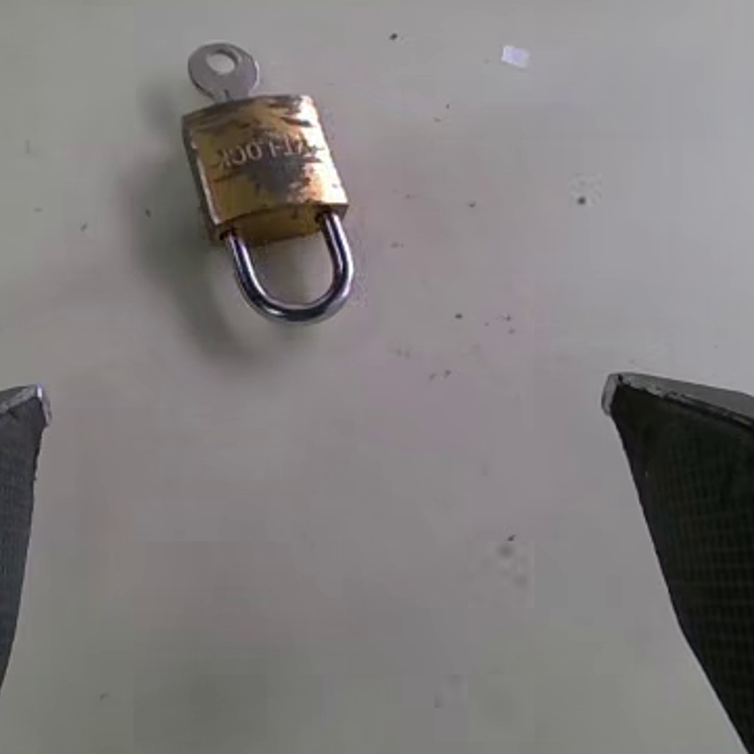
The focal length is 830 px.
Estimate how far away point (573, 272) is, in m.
0.151
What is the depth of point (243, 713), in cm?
11.4
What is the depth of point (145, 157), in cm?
15.4
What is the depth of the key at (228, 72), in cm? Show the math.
Physical size ~ 1.3 cm
Opposite edges: (189, 72), (257, 72)
Apparent size = 257 - 189 = 68 px
Depth = focal length * physical size / apparent size = 830 * 1.3 / 68 = 15.9 cm
